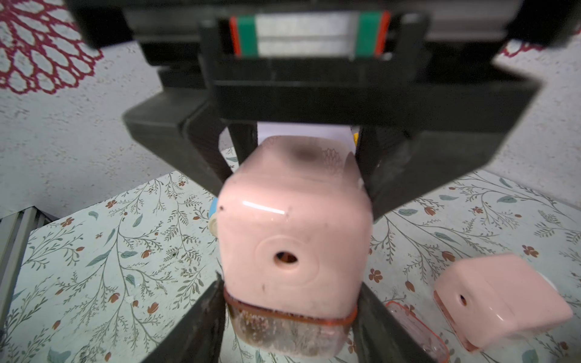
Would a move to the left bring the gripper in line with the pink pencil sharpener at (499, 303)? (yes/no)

No.

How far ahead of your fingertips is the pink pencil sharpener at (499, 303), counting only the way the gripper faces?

Roughly 1.6 in ahead of the tips.

